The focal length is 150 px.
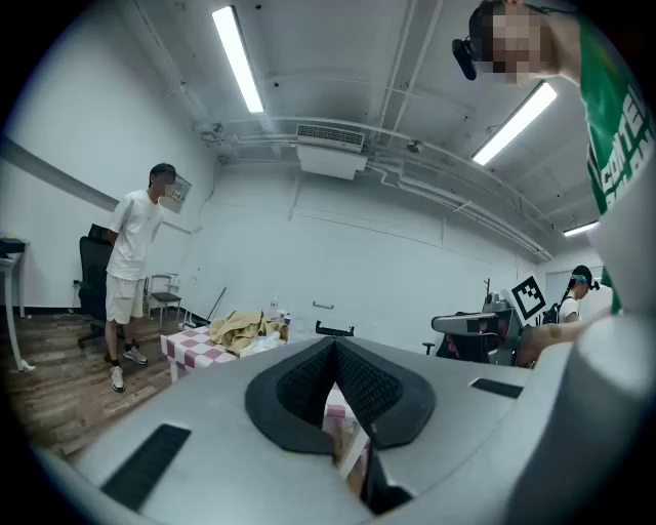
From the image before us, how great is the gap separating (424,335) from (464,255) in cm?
162.7

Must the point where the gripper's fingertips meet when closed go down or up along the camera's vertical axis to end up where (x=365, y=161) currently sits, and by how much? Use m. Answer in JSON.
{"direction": "up", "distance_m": 1.415}

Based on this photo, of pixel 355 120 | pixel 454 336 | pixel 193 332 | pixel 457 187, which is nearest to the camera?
pixel 454 336

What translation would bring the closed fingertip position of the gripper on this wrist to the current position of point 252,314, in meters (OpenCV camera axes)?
(-0.445, 0.239, 0.678)

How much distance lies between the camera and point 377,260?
231.0 centimetres

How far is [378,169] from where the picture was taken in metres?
1.93

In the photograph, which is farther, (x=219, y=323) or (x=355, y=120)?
(x=355, y=120)

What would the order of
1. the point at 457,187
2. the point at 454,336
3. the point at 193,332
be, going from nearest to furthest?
the point at 454,336
the point at 193,332
the point at 457,187

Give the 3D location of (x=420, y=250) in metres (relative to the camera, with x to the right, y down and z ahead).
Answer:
(1.470, -0.184, 2.347)

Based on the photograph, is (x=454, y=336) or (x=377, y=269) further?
(x=377, y=269)

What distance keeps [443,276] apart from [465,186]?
1.80 meters

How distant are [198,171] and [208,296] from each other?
2.19 m

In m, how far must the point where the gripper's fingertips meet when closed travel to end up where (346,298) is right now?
2.17

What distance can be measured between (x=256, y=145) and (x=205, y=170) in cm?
110.1

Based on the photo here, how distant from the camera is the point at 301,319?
1309 millimetres

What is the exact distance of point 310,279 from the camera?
2.26 meters

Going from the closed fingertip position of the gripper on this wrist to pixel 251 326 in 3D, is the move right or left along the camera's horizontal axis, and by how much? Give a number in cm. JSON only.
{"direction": "left", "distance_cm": 42.5}

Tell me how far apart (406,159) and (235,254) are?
3.03m

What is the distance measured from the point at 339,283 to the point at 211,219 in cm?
254.0

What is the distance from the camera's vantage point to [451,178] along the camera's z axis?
2.23 m

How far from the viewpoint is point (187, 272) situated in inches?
86.81

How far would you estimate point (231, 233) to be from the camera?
2.34 m

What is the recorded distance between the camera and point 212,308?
2142 mm

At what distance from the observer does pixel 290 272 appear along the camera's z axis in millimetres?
2268

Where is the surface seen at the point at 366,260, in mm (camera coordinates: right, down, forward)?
(531, -14, 2308)

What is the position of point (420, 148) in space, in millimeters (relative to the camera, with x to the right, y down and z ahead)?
(1015, -1294, 1386)

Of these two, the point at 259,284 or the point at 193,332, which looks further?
the point at 259,284
